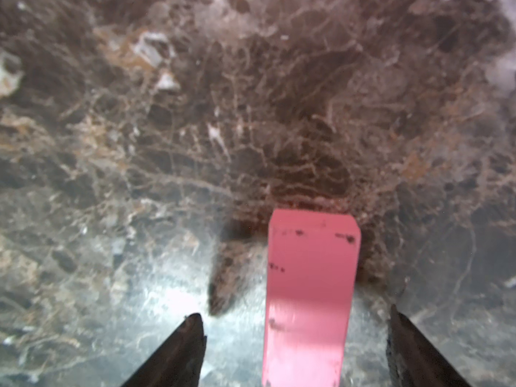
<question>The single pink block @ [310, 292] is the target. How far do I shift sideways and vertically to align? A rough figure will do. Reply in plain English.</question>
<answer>0 cm right and 2 cm up should do it.</answer>
